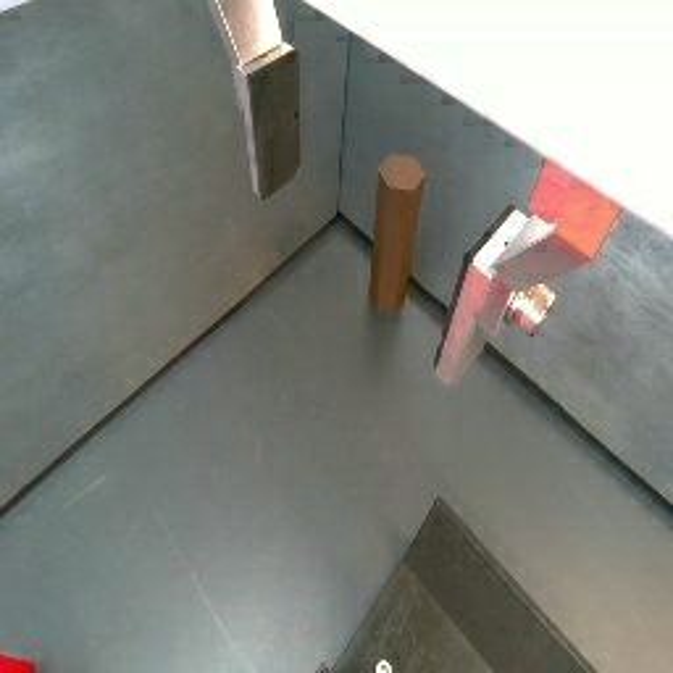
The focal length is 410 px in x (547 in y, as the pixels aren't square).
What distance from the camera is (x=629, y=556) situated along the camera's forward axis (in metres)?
0.269

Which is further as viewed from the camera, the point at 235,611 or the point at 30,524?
the point at 30,524

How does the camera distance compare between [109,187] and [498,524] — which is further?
[109,187]

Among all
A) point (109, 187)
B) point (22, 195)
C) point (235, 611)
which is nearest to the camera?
point (235, 611)

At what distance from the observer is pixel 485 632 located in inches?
9.29

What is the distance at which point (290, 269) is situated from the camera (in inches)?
15.22

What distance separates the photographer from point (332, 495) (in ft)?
0.949

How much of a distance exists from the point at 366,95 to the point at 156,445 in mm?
301

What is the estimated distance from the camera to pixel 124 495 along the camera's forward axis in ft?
0.949

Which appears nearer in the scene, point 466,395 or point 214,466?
point 214,466

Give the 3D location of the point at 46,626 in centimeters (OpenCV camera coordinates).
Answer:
(-17.5, 13.3, 25.2)

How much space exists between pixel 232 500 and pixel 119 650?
0.092 meters

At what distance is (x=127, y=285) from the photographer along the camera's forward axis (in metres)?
0.312

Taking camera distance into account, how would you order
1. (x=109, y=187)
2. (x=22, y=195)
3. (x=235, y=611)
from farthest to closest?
(x=109, y=187), (x=22, y=195), (x=235, y=611)

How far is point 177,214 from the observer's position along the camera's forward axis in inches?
12.95

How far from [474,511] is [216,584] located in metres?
0.176

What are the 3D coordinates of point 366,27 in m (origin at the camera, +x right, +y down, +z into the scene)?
(0.008, -0.049, 0.085)

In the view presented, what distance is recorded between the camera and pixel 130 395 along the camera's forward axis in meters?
0.322

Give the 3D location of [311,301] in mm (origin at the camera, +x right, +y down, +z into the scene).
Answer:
(-15, -26, 369)

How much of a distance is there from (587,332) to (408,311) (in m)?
0.136

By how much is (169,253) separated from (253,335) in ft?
0.273

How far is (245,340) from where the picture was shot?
0.350m

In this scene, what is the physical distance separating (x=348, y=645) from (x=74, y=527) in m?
0.194
